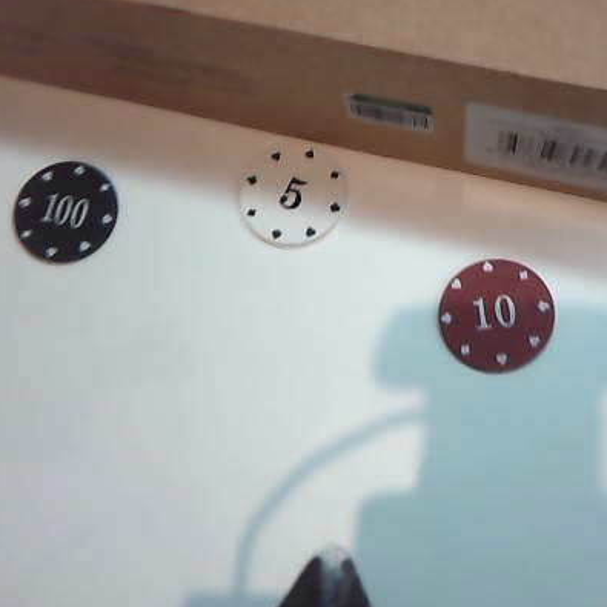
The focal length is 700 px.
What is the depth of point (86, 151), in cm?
26.1
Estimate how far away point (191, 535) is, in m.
0.23
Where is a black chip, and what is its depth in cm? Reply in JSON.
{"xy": [66, 212], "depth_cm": 25.5}
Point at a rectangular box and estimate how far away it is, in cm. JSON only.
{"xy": [403, 14], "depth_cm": 18.8}
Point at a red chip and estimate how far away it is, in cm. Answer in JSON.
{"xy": [495, 314], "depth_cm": 23.6}
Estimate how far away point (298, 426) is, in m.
0.23
